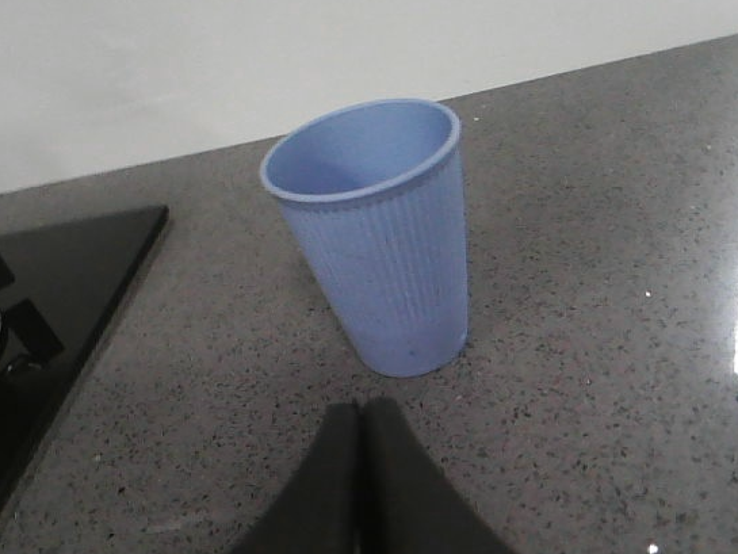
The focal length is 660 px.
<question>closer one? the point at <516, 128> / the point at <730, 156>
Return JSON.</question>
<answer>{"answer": "point at <730, 156>"}</answer>
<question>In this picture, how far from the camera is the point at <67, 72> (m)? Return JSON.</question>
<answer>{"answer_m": 0.548}</answer>
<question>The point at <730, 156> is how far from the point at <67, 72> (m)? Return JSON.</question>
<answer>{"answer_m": 0.495}</answer>
